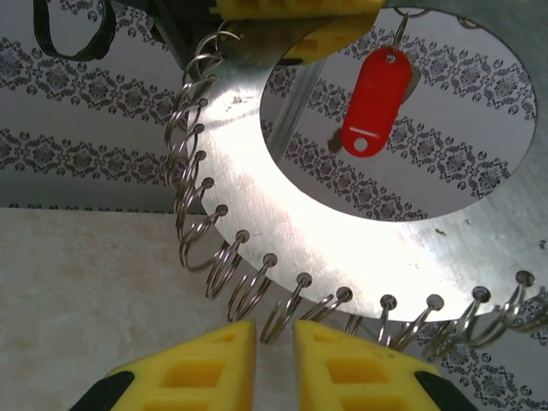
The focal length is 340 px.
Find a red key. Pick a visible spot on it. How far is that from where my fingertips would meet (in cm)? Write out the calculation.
Where the fingertips would meet: pixel (276, 336), depth ≈ 9.3 cm
Red key: pixel (383, 80), depth ≈ 14.0 cm
Ahead = object depth - fingertip depth = 14.0 - 9.3 = 4.7 cm
Right of the fingertips ≈ 4.5 cm
Down from the fingertips ≈ -8.9 cm
Distance = sqrt(ahead^2 + right^2 + down^2) = sqrt(4.7^2 + 4.5^2 + (-8.9)^2) = 11.0 cm
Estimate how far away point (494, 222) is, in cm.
9.4
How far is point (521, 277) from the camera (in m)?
0.090
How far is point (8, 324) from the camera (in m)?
0.361
